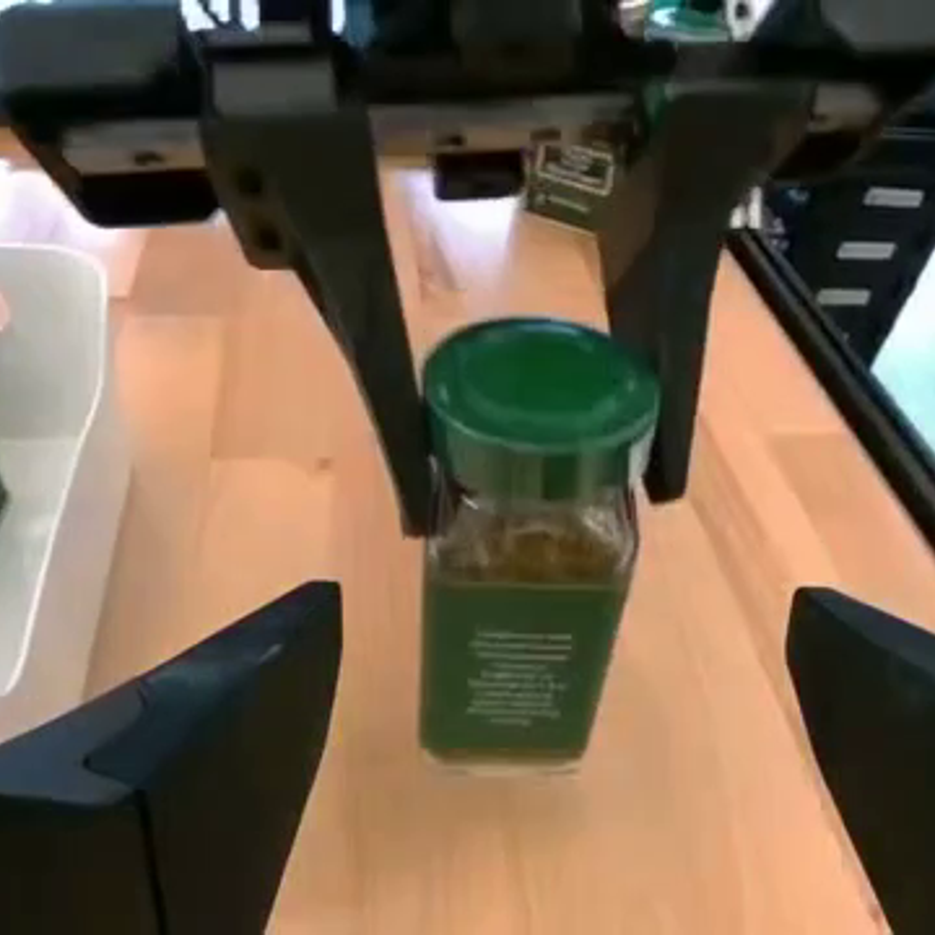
> More than 2.1 inches wide: is that true of the green-lidded spice jar @ column 538, row 390? (Y/N)
N.
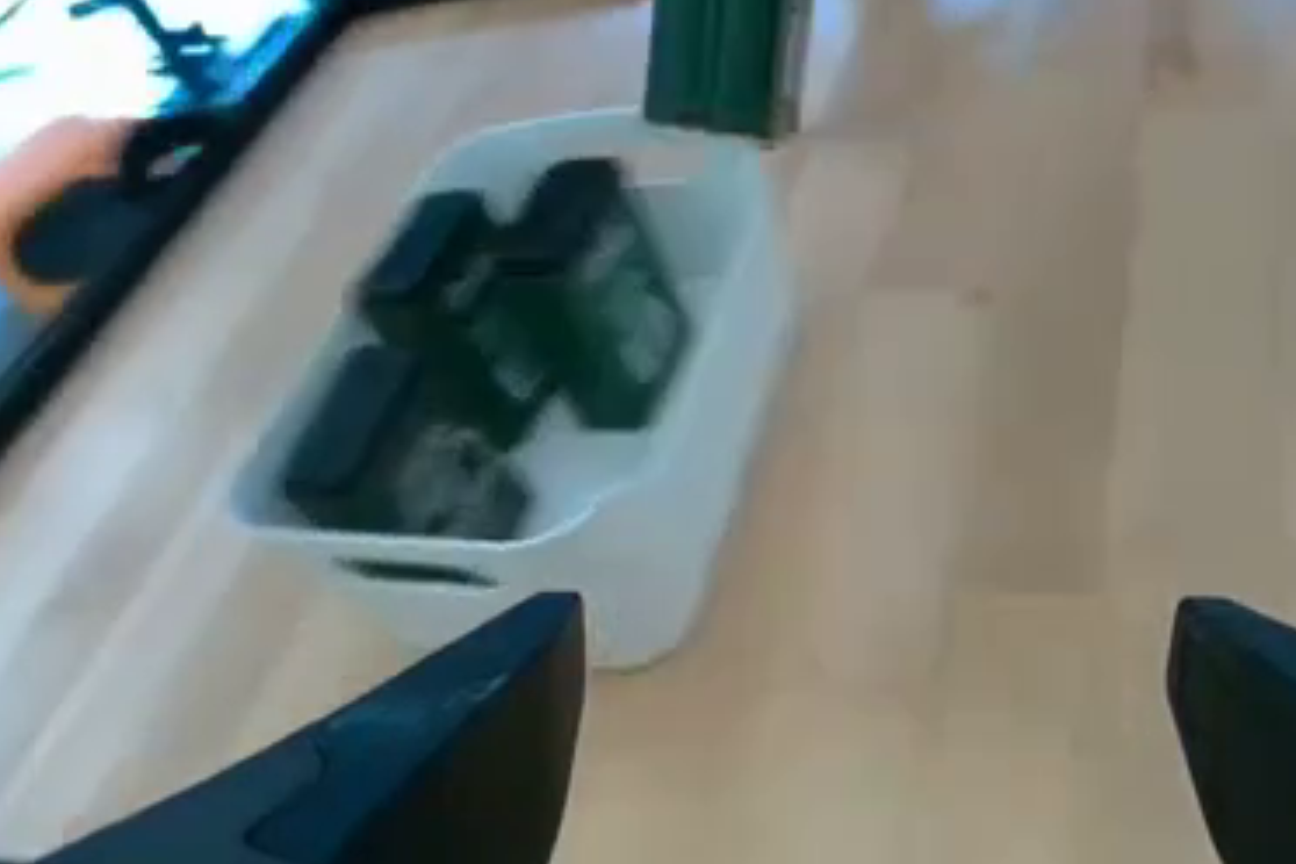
> More than 3.7 inches wide: is that true of the green-lidded jar @ column 587, row 283? (Y/N)
N.
